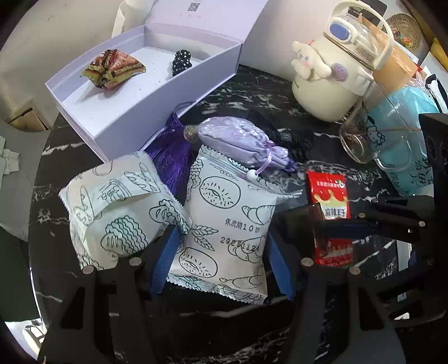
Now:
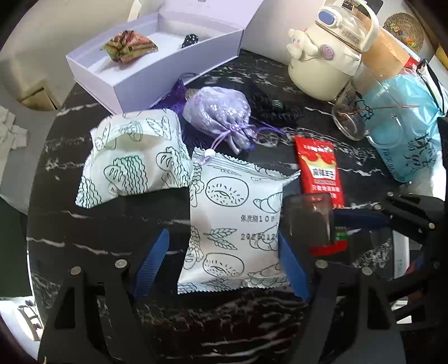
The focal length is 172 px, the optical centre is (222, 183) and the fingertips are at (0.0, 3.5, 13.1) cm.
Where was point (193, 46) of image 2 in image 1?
[188, 70]
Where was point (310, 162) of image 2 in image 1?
[322, 202]
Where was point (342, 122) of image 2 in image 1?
[350, 145]
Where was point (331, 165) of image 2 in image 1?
[342, 202]
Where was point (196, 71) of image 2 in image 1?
[192, 99]
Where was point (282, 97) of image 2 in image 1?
[289, 124]
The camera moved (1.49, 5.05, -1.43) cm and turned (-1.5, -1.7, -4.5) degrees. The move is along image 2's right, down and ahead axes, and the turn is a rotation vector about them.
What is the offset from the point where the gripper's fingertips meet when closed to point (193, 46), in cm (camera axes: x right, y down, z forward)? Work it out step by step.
Same point in image 1: (188, 70)
Lens distortion: too large to triangulate
Depth by eye: about 17.6 cm
Right of the camera: about -4.0 cm
Down from the camera: about -18.7 cm
From the fingertips = (right, down, depth) - fingertips = (-4.0, -18.7, 17.6) - (0.0, 3.5, 13.1) = (-4.0, -22.2, 4.5) cm
Would closing now pinch that exact spot? no
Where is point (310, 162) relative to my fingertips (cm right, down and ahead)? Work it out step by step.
Same point in image 1: (322, 202)
Lens distortion: too large to triangulate
Depth by eye: about 18.0 cm
Right of the camera: about 10.1 cm
Down from the camera: about -2.4 cm
From the fingertips = (right, down, depth) - fingertips = (10.1, -2.4, 18.0) - (0.0, 3.5, 13.1) = (10.1, -5.9, 4.9) cm
Would closing now pinch that exact spot? no
